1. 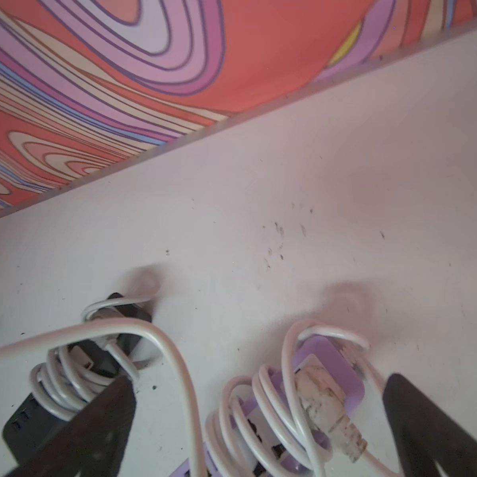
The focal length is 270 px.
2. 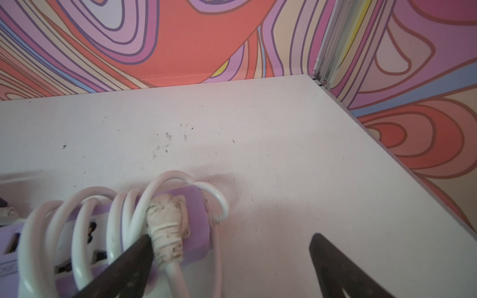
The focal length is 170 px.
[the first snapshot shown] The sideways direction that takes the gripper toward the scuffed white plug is right.
